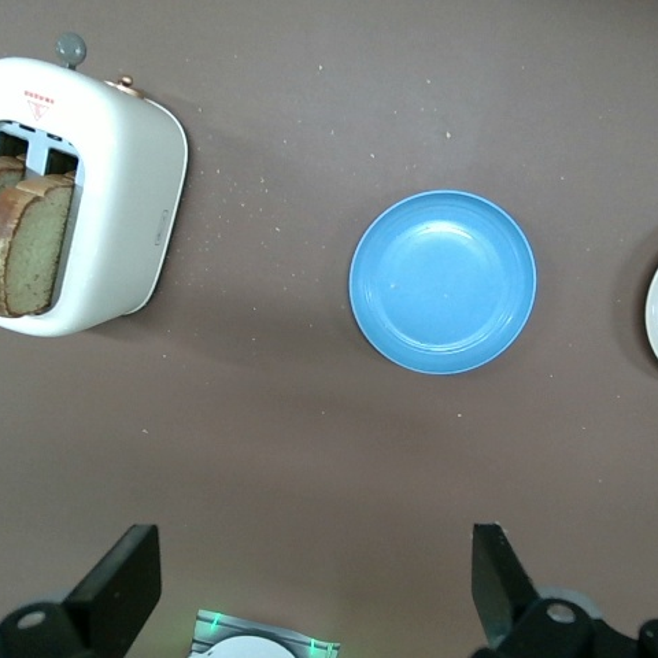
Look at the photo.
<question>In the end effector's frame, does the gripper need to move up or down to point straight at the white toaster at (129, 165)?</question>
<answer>Up.</answer>
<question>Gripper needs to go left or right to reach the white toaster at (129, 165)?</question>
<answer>Left.</answer>
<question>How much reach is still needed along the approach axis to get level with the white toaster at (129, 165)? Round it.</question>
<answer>29 centimeters.</answer>
